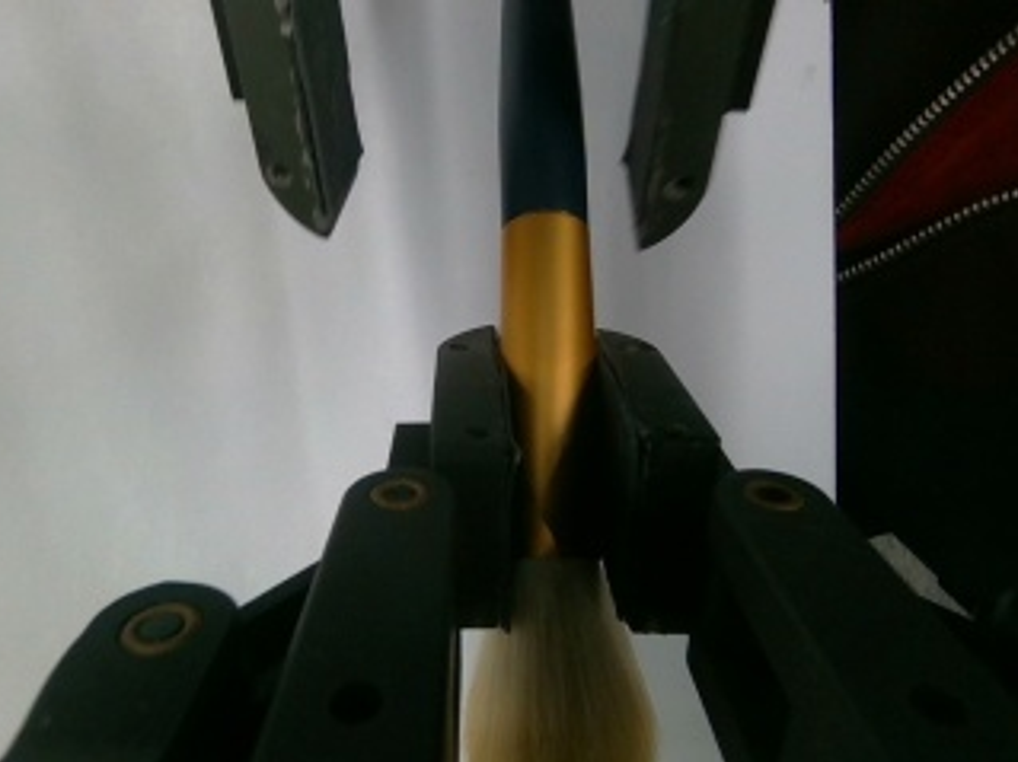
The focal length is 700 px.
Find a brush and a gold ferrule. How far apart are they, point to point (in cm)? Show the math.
Brush: pixel (560, 703), depth ≈ 7.9 cm
Gold ferrule: pixel (544, 237), depth ≈ 9.6 cm
Gap in the image plane ≈ 5.6 cm
Depth gap = 9.6 − 7.9 = 1.7 cm
Total distance = √(gap in the image plane² + depth gap²) = √(5.6² + 1.7²) = 5.9 cm
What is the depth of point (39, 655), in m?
0.195
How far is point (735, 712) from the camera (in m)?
0.070
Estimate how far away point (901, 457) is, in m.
0.243
